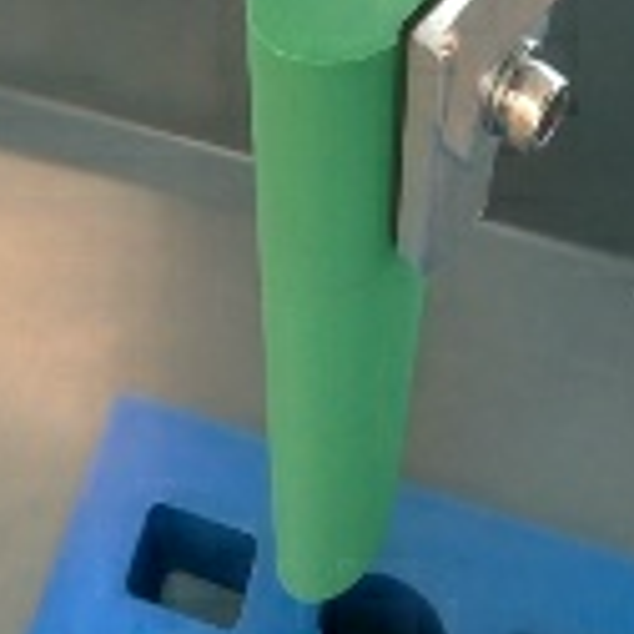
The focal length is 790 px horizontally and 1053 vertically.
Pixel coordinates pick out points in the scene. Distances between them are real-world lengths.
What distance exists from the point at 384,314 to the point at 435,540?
160 millimetres

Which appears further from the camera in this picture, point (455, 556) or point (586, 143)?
point (586, 143)

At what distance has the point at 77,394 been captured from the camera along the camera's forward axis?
1.237ft

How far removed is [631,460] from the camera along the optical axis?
36.8 cm

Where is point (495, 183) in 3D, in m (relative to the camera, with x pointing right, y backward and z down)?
(0.095, -0.418, -0.053)

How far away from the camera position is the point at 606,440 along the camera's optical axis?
0.372m

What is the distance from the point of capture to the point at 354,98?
117mm

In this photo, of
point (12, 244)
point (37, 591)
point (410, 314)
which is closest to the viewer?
point (410, 314)

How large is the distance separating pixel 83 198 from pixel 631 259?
0.299m

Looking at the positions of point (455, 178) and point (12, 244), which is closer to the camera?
point (455, 178)

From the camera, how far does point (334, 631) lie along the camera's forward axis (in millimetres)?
318

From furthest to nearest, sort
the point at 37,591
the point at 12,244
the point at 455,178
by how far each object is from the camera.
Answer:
the point at 12,244 → the point at 37,591 → the point at 455,178

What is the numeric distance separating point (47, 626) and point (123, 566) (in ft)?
0.097

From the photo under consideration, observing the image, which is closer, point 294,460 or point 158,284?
point 294,460

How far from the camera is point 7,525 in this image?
346 millimetres

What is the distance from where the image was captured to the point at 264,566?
0.943ft

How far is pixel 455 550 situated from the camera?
0.292 m

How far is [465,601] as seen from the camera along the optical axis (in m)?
0.284

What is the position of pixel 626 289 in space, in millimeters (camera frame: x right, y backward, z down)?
(163, -412, -11)

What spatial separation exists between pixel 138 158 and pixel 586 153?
24.3 centimetres

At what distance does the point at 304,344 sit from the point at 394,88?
0.154 feet

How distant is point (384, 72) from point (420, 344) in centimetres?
28.3

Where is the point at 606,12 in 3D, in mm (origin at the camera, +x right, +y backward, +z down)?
(134, -360, -106)
